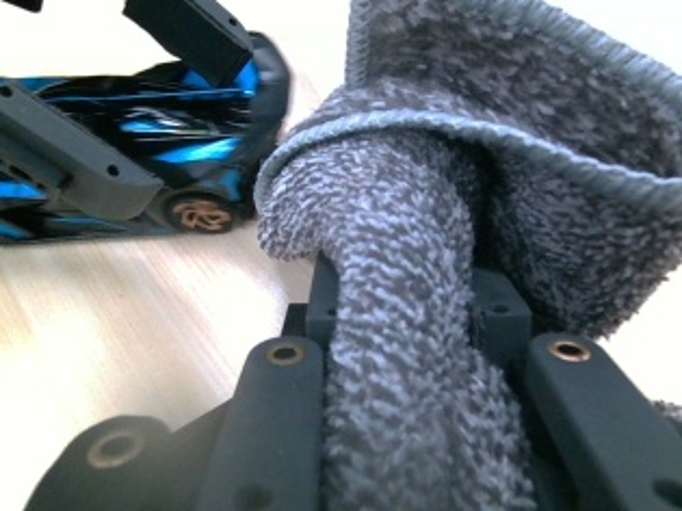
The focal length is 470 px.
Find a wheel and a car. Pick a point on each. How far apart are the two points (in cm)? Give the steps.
Wheel: at (200, 213), depth: about 15.4 cm
Car: at (193, 128), depth: about 15.4 cm
Gap in the image plane: about 2.8 cm
Depth gap = 15.4 - 15.4 = 0.0 cm
Total distance = sqrt(gap in the image plane^2 + depth gap^2) = sqrt(2.8^2 + 0.0^2) = 2.8 cm
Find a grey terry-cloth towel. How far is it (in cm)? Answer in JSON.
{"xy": [507, 146], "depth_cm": 7.9}
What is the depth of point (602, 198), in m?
0.075
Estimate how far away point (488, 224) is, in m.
0.094
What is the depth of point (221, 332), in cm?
14.5
